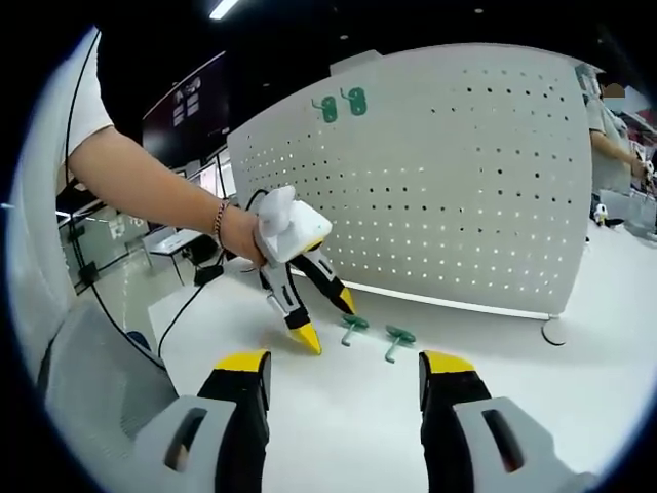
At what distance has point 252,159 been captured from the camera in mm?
436

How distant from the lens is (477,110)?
0.18 metres

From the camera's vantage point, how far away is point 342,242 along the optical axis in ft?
1.26

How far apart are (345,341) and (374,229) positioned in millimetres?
173

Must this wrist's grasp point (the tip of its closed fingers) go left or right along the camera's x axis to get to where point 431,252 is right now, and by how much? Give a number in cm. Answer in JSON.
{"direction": "right", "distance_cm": 11.9}

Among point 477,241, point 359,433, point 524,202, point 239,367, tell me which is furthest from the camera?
point 477,241

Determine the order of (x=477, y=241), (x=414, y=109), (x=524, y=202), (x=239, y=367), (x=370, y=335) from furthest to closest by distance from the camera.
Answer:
(x=370, y=335) > (x=477, y=241) > (x=414, y=109) > (x=524, y=202) > (x=239, y=367)

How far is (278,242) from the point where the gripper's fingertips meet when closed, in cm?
14.3

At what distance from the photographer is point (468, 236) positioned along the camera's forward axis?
25.2 cm

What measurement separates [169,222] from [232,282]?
0.32 metres

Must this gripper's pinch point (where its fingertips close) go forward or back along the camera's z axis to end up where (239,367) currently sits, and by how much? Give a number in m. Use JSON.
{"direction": "back", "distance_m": 0.045}

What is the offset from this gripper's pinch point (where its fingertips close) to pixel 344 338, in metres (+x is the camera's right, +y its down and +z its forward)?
(-0.006, 0.065, 0.157)

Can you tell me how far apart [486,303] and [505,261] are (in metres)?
0.07

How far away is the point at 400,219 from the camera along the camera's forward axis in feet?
0.99

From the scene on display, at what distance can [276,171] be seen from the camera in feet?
1.33

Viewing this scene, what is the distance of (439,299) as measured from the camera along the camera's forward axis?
31.3 centimetres

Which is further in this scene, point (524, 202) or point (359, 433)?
point (524, 202)

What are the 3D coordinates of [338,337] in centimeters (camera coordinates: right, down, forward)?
(-0.4, 12.2, 29.2)

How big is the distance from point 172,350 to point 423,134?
1.729 ft

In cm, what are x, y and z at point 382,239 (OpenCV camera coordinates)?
(6.5, -1.8, 33.4)

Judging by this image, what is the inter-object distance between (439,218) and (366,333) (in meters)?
0.19

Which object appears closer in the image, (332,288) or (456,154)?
(456,154)

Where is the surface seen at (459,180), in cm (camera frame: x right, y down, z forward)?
(14.8, -8.9, 23.2)

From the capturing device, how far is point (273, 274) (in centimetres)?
25.0

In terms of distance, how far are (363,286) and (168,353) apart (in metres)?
0.40

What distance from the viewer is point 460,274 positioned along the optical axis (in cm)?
27.9

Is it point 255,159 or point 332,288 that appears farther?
point 255,159
